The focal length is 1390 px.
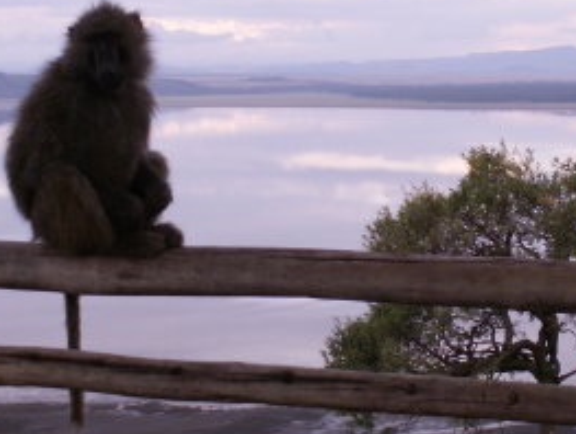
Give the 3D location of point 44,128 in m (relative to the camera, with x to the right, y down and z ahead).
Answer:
(-0.88, -0.32, 5.01)

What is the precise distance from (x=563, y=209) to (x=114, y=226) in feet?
21.0

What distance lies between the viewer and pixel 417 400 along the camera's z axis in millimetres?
4042

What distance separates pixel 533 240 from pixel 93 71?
6250 mm

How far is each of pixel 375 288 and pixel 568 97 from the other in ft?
137

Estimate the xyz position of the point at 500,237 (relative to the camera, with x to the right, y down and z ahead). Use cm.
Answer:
(163, 16, 1063)

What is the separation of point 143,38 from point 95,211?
3.47ft

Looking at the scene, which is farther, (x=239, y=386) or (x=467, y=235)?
(x=467, y=235)

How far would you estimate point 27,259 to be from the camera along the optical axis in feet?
14.8

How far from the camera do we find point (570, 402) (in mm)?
3900

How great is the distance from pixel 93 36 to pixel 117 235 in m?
0.89

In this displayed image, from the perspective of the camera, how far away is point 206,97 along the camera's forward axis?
38.3 meters

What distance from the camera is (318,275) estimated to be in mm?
4097

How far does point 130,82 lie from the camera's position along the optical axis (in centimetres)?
525

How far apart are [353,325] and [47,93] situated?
5.66 metres

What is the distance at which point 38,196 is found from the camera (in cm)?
472

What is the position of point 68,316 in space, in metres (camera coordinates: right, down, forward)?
(-0.70, 0.32, 4.43)

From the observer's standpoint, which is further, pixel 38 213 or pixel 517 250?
pixel 517 250

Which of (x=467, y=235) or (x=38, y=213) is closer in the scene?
(x=38, y=213)

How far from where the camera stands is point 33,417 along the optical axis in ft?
42.1

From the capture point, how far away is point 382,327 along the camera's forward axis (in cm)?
1023
